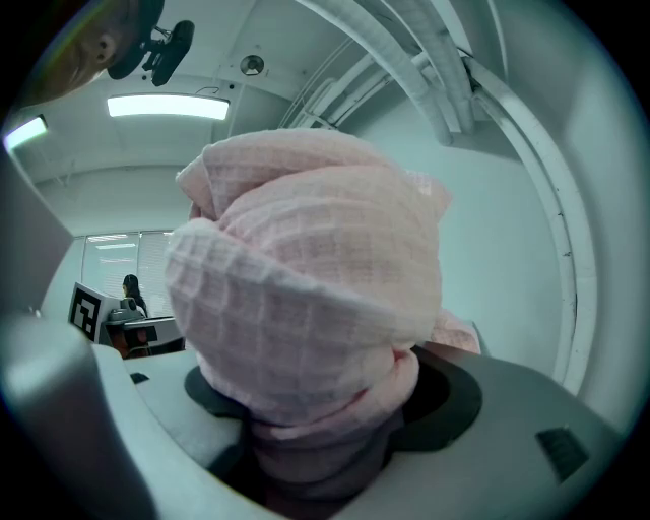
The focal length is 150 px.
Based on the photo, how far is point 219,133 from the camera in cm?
142.7

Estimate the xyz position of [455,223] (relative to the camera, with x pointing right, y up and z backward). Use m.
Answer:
(0.837, 0.235, -0.817)

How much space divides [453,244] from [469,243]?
4.14 inches

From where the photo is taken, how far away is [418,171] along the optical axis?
0.962 meters

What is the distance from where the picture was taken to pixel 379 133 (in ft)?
3.827

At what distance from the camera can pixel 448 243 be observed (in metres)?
0.860

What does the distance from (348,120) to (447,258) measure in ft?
5.897

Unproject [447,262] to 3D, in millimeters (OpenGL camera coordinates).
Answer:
(801, -17, -870)

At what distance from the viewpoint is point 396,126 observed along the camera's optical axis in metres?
1.029

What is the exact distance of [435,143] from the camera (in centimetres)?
83.0

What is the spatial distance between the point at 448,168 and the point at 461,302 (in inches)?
35.77

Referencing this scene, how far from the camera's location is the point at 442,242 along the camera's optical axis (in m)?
0.892

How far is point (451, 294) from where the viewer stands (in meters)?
0.848

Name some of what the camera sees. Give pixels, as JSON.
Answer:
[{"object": "pink garment", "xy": [304, 296]}]
